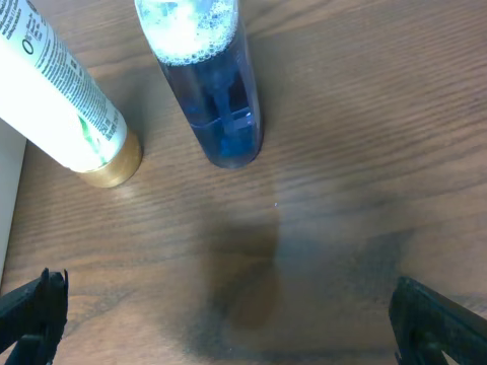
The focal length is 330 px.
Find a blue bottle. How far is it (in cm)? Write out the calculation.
Position in the image: (211, 85)
Edge pixels: (170, 87), (253, 70)
Size in the image = √((253 - 170)² + (87 - 70)²) = 85 px
Physical size ≈ 4.2 cm
Distance from the camera = focal length · physical size / size in the image = 330 · 4.2 / 85 = 16.3 cm
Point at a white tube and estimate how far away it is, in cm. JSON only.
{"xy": [32, 71], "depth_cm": 14.6}
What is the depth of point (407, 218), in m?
0.179
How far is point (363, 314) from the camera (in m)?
0.161
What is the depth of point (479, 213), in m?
0.172
